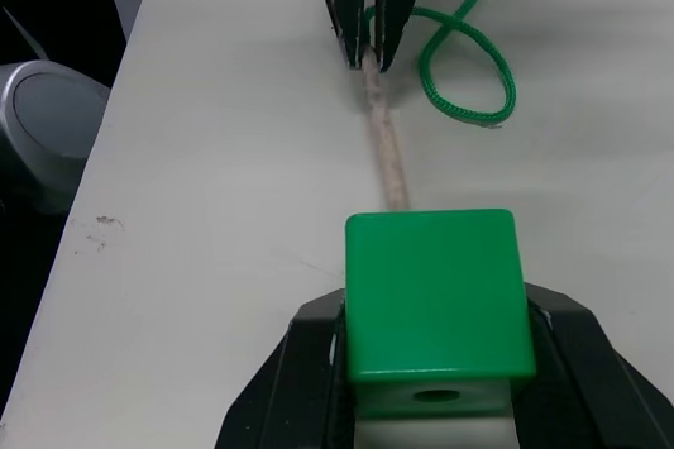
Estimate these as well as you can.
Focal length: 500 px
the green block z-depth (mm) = 77
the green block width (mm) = 28
